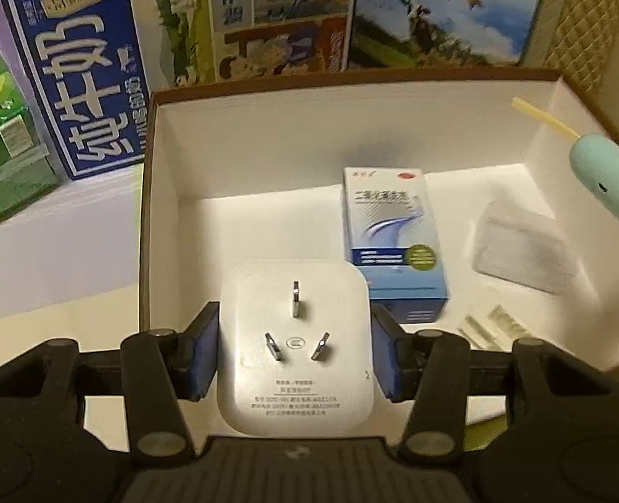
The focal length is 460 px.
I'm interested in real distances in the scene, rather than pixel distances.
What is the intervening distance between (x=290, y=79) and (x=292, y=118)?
1.28 inches

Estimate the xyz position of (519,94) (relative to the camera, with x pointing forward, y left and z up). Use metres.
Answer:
(0.347, -0.181, 0.129)

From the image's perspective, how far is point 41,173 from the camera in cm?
35.6

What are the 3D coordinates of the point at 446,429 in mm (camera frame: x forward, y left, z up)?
(68, -22, -29)

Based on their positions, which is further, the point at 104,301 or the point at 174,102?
the point at 104,301

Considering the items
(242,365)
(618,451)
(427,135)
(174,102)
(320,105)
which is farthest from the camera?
(427,135)

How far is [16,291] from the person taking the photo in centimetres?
31.8

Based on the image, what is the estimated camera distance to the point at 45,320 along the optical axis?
12.16 inches

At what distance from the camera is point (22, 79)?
0.33 metres

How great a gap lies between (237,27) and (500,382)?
32.9cm

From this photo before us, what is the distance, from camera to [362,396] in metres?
0.13

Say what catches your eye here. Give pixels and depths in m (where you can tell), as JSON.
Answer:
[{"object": "box", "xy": [543, 99]}, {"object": "plug", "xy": [296, 339], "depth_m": 0.139}]

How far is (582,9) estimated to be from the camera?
1.913ft

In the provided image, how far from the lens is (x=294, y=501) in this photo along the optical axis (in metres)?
0.05

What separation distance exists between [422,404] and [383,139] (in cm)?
31.2

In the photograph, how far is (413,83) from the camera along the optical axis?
1.054 ft

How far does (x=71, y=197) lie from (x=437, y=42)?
1.258ft

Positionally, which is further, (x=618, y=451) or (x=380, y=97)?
(x=380, y=97)
